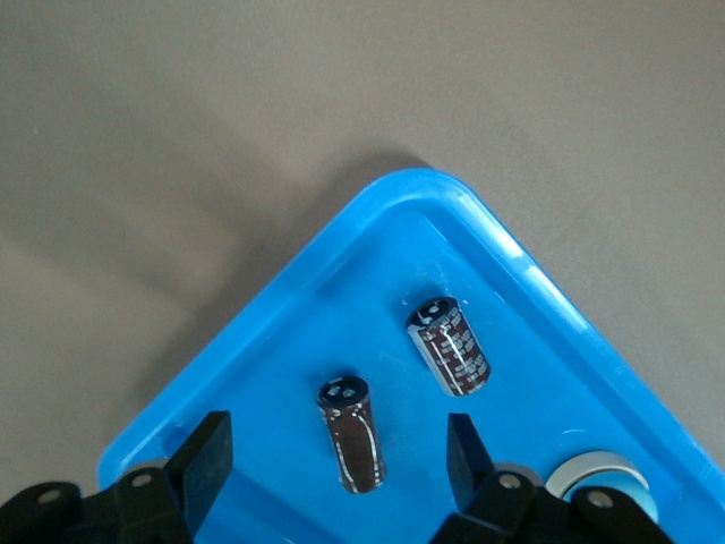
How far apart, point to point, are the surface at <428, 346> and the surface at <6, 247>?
225mm
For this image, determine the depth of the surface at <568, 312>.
213mm
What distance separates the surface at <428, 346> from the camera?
226mm
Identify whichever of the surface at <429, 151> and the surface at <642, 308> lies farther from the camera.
the surface at <642, 308>
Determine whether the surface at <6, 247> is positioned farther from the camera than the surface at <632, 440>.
no
